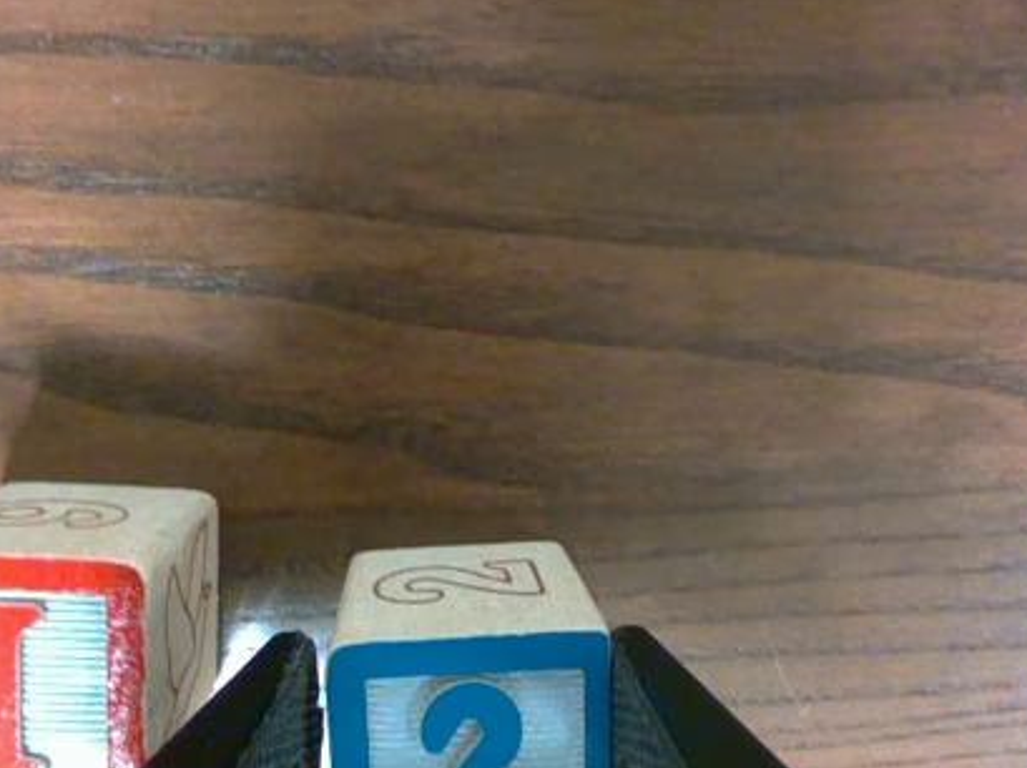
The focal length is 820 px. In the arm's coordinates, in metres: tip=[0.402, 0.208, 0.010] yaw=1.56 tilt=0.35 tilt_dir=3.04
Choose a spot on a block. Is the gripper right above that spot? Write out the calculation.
Block: at (470, 633)
Going straight down, the gripper lands at: (447, 692)
Gap right in the picture ≈ 0.002 m
Gap up in the picture ≈ 0.011 m
Picture right, in the arm's axes = (cos(yaw), sin(yaw)) = (cos(1.56), sin(1.56)) = (0.011, 1.000)
Picture up, in the arm's axes = (-sin(yaw), cos(yaw)) = (-1.000, 0.011)
Move = gap right × picture right + gap up × picture up = 0.002 × (0.011, 1.000) + 0.011 × (-1.000, 0.011) = (-0.011, 0.002) m
Goal = tip + move = (0.402, 0.208) + (-0.011, 0.002) = (0.391, 0.210) m
Length of the move = √((-0.011)² + 0.002²) = 0.011 m
Lined up (within 0.02 m)? 0.011 < 0.02, so yes
